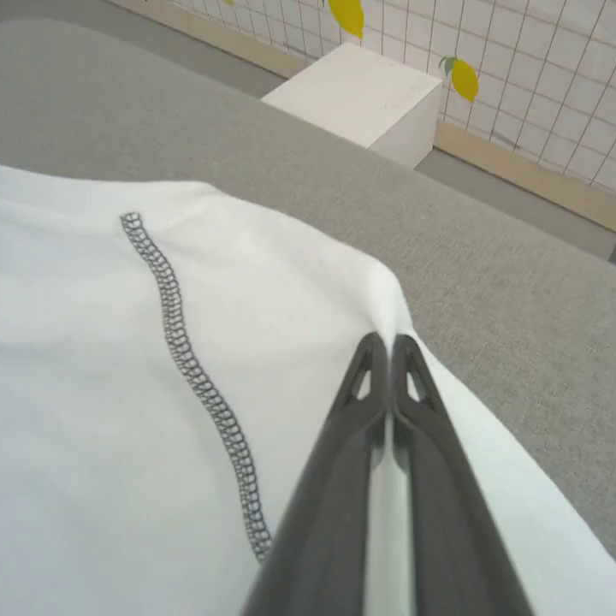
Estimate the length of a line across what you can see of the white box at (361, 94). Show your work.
True size ≈ 26.4 cm
Endpoints: (305, 69), (435, 129)
Size in pixels = √((435 − 305)² + (129 − 69)²) = 143 px
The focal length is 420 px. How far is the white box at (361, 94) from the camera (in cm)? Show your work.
Depth = focal length × true size ÷ size in pixels = 420 × 26.4 ÷ 143 = 77.5 cm
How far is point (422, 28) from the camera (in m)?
0.711
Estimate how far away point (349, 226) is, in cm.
27.3
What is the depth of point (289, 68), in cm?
96.3
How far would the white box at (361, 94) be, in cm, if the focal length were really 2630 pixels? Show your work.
Depth = focal length × true size ÷ size in pixels = 2630 × 26.4 ÷ 143 = 485.5 cm
